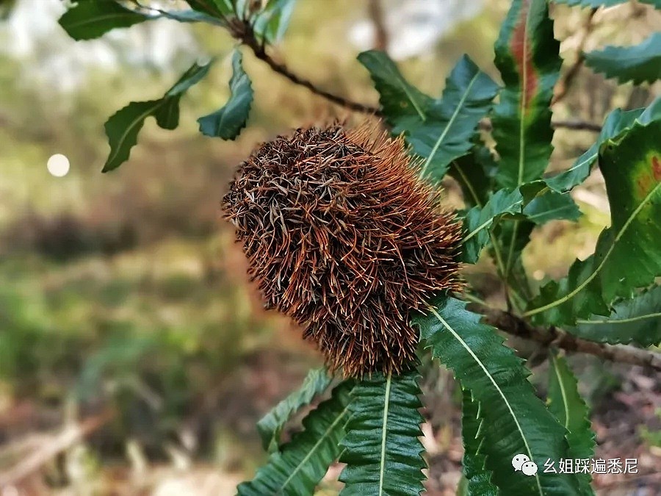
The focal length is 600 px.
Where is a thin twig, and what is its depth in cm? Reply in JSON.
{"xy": [294, 78], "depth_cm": 31.5}
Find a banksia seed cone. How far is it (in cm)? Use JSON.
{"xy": [344, 241], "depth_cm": 20.7}
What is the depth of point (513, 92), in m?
0.248
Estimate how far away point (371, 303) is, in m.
0.216
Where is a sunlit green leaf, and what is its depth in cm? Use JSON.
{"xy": [142, 110], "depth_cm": 27.1}
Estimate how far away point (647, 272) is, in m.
0.187
